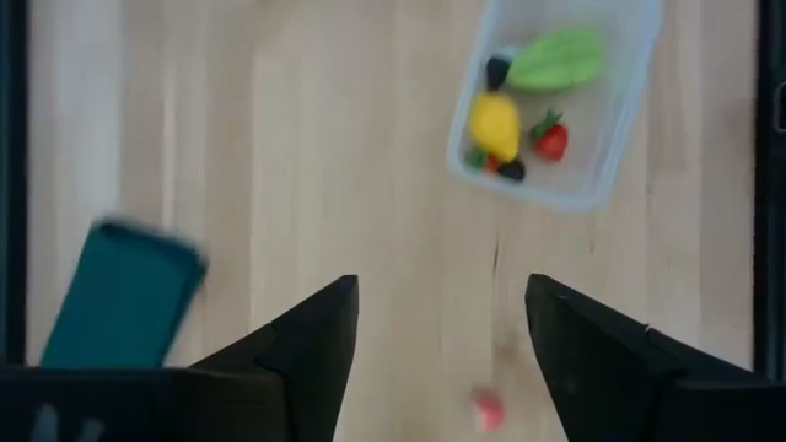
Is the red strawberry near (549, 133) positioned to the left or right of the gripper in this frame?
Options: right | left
right
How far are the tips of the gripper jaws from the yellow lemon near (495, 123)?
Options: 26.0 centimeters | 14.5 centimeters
26.0 centimeters
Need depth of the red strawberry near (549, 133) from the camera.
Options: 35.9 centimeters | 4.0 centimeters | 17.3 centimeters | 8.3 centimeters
35.9 centimeters
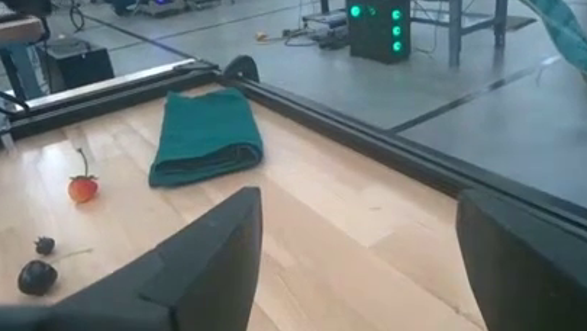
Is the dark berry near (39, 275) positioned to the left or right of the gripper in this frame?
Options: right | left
left
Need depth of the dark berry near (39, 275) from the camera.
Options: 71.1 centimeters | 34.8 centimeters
34.8 centimeters
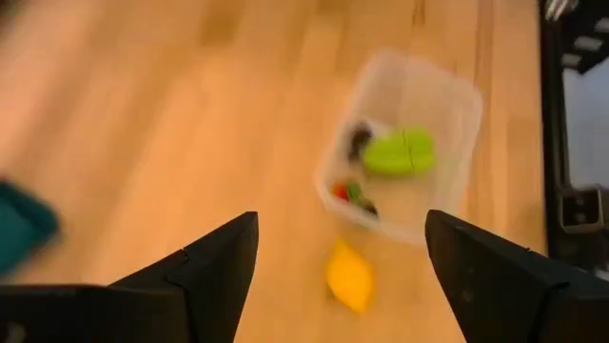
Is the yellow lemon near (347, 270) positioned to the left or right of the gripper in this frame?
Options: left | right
right
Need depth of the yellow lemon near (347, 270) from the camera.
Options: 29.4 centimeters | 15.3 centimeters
29.4 centimeters
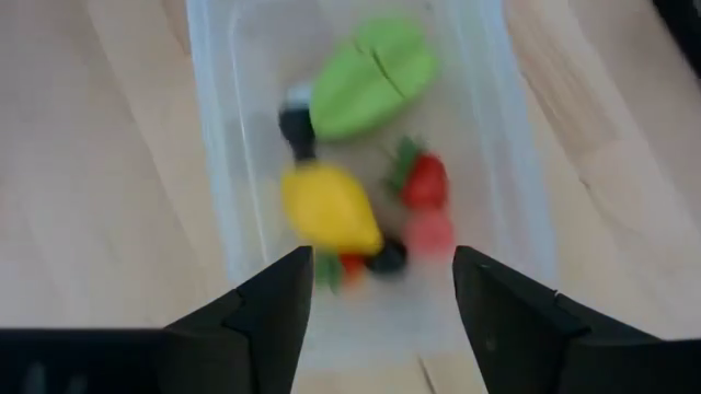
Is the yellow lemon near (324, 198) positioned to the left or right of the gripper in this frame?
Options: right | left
left
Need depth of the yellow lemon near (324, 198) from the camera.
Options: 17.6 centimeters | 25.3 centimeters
17.6 centimeters
